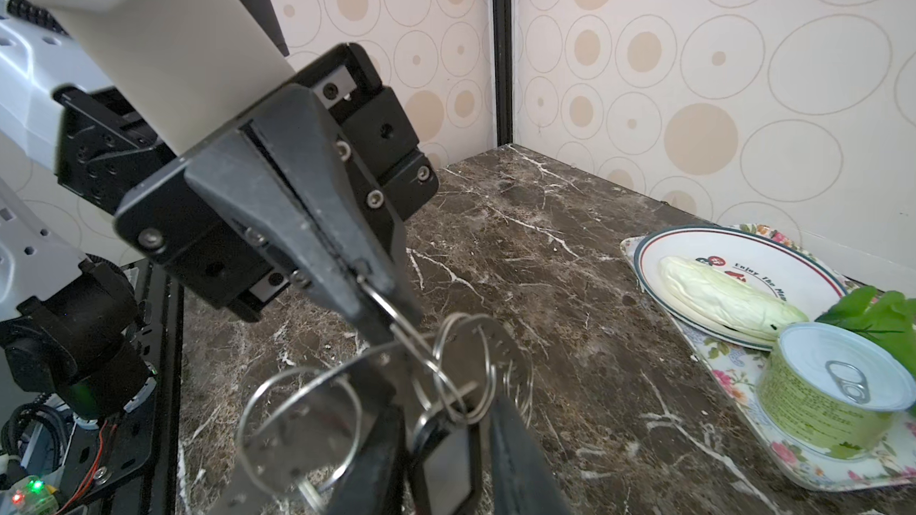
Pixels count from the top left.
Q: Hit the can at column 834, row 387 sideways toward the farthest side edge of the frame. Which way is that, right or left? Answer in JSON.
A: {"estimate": "left"}
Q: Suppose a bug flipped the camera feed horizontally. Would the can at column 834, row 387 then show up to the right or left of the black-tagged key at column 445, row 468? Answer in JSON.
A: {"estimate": "left"}
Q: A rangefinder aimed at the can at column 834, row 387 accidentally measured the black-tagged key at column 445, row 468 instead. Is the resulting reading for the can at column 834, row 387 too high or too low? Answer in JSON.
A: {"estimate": "too low"}
